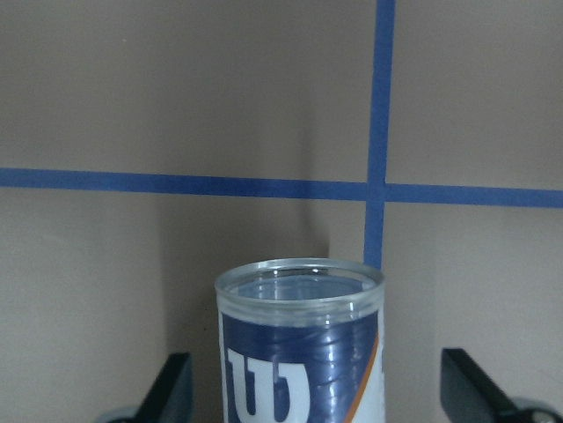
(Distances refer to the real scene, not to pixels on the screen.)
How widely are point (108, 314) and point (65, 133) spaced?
98 mm

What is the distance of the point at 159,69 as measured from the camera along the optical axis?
0.212 m

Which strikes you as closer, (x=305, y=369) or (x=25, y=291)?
(x=305, y=369)

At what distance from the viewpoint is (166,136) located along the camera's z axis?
21.5 centimetres

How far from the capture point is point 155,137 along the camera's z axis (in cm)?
21.5

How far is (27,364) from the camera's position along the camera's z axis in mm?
219

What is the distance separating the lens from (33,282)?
217 millimetres

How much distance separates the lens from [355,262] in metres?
0.222

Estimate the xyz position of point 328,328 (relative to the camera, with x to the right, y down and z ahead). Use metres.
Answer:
(0.017, 0.043, 0.152)

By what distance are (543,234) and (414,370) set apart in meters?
0.104

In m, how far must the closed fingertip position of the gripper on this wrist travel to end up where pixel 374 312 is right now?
0.032

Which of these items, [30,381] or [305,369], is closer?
[305,369]

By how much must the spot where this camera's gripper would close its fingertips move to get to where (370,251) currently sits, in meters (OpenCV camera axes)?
(0.036, -0.037, 0.063)

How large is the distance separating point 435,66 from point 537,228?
10.6 centimetres

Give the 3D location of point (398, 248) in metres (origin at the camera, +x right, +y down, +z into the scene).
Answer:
(0.064, 0.019, 0.224)

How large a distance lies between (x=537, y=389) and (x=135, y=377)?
226 mm

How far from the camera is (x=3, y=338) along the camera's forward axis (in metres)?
0.218

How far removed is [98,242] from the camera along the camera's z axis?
217 mm

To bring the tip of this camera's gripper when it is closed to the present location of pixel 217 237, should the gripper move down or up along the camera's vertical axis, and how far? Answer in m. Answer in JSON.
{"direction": "up", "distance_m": 0.045}

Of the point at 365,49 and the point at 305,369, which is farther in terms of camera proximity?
the point at 365,49

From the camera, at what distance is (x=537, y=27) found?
21.9cm

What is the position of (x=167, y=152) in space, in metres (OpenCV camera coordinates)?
(-0.061, -0.032, 0.215)

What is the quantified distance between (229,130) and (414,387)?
175 millimetres

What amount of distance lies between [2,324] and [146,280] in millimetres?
81

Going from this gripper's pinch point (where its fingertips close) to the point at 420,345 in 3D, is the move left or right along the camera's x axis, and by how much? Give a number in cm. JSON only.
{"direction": "right", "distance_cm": 6.5}
